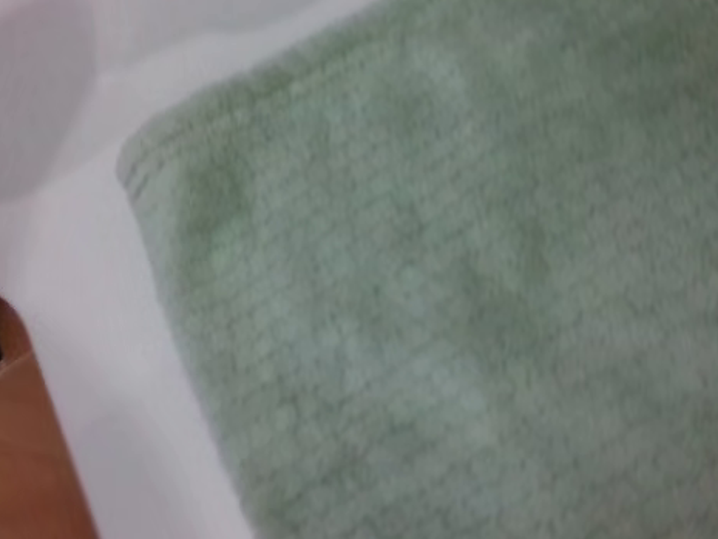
Query: How far is pixel (144, 289) beyond pixel (402, 451) as seen from the camera?
Result: I'd say 6.1 centimetres.
Query: Which one is more in the foreground, pixel (108, 337) or pixel (240, 433)?
Result: The nearer one is pixel (240, 433).
Query: From where this photo was taken, how far away is pixel (332, 354)?
Result: It's roughly 28.6 centimetres from the lens.
